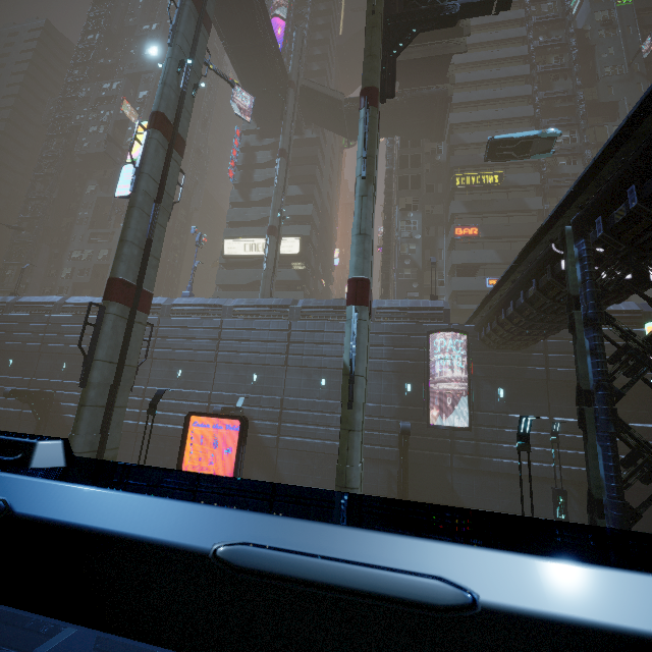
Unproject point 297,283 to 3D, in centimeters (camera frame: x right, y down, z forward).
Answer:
(-351, -530, 4088)

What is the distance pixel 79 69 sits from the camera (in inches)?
2507

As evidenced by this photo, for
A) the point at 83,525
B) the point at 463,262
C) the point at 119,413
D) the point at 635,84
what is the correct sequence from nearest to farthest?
the point at 83,525 < the point at 119,413 < the point at 463,262 < the point at 635,84

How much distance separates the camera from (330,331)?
25.1 meters

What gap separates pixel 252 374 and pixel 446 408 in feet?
48.0

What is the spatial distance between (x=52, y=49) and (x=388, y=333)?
332 feet

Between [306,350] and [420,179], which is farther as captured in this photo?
[420,179]

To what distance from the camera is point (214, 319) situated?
27359 mm

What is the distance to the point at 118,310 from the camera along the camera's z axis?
14172 mm

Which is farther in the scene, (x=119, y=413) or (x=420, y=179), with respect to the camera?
(x=420, y=179)

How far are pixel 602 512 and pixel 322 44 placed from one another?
63891 mm

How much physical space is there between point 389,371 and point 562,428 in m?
11.2

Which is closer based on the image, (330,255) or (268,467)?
(268,467)

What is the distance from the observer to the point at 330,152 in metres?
51.8

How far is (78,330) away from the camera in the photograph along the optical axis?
29844 mm

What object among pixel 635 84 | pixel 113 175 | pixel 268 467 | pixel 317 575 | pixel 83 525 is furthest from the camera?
pixel 113 175

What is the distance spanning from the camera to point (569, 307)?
1070cm

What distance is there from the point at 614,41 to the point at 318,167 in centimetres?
3960

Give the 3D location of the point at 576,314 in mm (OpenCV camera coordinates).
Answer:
(7960, -373, 10375)

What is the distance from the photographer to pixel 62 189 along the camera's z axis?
54250 mm

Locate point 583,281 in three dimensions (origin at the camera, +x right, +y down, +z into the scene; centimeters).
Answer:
(789, -136, 1000)

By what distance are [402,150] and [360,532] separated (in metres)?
46.9

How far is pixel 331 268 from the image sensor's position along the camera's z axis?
56094mm
